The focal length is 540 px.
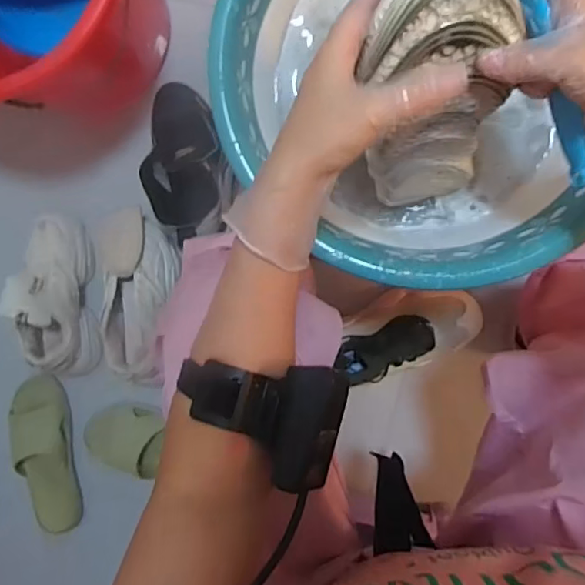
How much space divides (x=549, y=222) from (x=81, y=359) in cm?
65.8

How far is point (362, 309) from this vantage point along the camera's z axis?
80.4 cm

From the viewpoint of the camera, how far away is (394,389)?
854mm

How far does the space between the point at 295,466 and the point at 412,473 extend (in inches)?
23.15

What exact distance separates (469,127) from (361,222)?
15.8cm

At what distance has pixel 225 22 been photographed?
0.44 meters

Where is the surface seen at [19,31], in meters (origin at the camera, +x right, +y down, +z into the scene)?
(-0.371, -0.354, 0.694)

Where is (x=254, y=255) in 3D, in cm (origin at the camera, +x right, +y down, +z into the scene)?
(-2.3, -2.3, 32.5)

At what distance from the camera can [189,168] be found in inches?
30.72

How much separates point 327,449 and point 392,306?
1.586 ft

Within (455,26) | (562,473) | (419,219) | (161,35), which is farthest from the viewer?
(161,35)

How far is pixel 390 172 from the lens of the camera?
1.464 ft

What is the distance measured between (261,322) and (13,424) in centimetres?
70.3

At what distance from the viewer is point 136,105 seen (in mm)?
825

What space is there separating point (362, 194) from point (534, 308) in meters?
0.27

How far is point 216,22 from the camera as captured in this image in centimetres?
43.5

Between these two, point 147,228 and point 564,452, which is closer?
point 564,452

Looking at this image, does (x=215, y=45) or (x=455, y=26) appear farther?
(x=215, y=45)

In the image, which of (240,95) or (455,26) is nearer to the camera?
(455,26)

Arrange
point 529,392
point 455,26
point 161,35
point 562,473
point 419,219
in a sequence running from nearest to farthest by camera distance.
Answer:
1. point 455,26
2. point 562,473
3. point 529,392
4. point 419,219
5. point 161,35

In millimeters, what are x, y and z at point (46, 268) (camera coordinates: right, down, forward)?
(-353, -36, 766)

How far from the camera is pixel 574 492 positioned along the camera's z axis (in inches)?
16.21

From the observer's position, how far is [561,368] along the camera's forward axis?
1.421 ft
